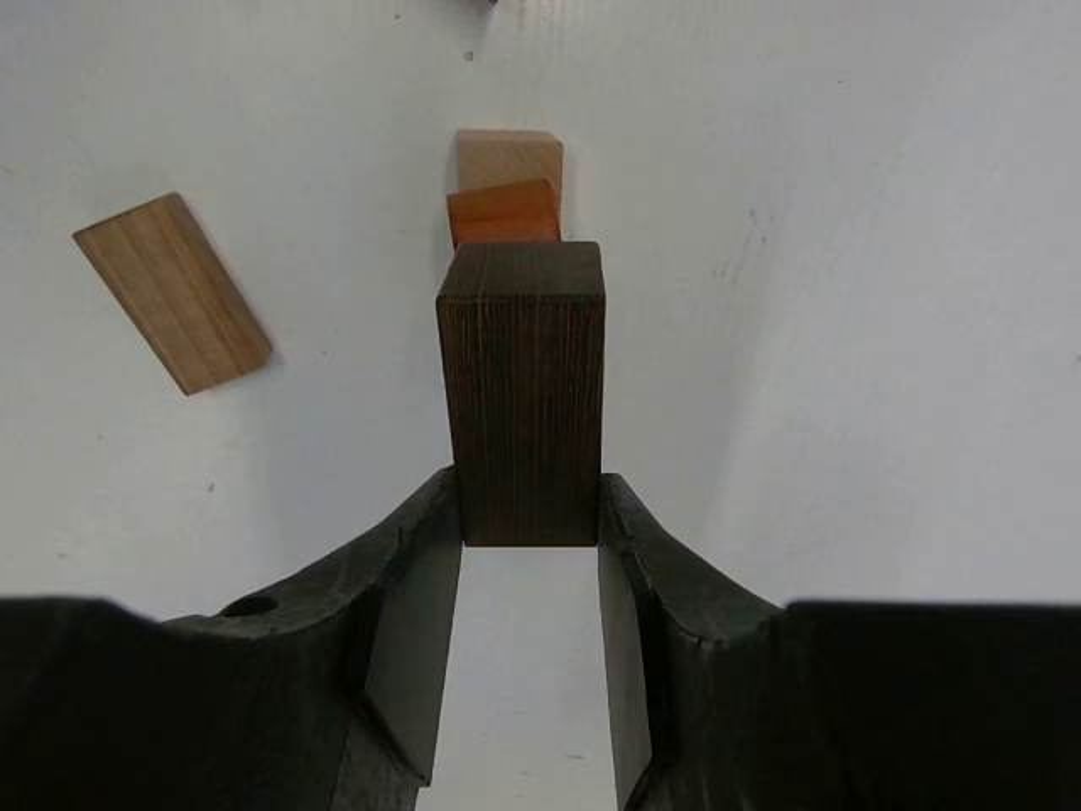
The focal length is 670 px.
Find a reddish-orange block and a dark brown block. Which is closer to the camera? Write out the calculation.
Reddish-orange block: at (500, 212), depth: about 18.7 cm
Dark brown block: at (526, 389), depth: about 12.7 cm
Comparison: 12.7 < 18.7
Answer: dark brown block
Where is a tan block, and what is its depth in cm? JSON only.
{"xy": [507, 157], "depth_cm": 18.9}
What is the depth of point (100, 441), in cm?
24.2
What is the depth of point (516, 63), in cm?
20.3
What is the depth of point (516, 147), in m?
0.188
